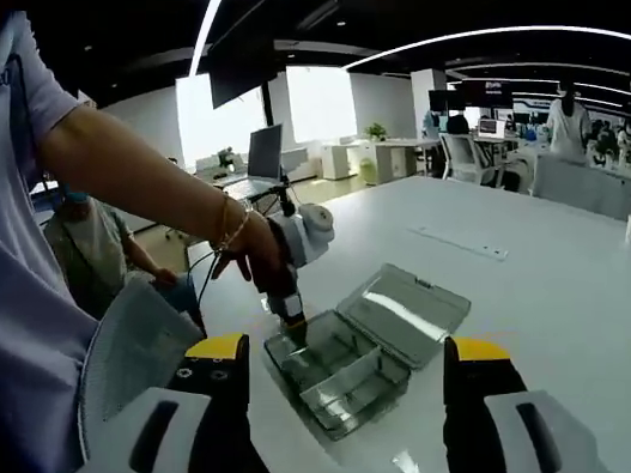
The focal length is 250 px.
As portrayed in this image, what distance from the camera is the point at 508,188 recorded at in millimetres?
1989

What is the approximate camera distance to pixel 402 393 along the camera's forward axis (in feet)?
0.844

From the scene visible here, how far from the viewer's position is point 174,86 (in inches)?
127.69

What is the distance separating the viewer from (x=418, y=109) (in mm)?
5444

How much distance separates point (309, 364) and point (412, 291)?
7.27 inches

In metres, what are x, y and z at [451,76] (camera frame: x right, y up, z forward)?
(3.467, 4.164, 4.866)

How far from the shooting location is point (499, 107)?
6.323 ft

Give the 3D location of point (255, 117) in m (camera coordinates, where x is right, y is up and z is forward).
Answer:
(-1.104, 2.095, 4.076)

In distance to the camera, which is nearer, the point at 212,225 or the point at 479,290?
the point at 212,225

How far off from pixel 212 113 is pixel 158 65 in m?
1.373

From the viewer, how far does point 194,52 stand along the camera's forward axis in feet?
8.176

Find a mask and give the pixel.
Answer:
(78, 196)

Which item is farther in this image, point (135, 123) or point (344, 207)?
point (135, 123)

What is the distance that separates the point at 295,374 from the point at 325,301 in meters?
0.172

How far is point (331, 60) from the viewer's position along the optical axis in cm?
439.6

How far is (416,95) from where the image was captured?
534.3cm

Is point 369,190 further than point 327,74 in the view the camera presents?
No

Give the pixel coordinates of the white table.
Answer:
(582, 293)

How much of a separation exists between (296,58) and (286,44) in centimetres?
70.8
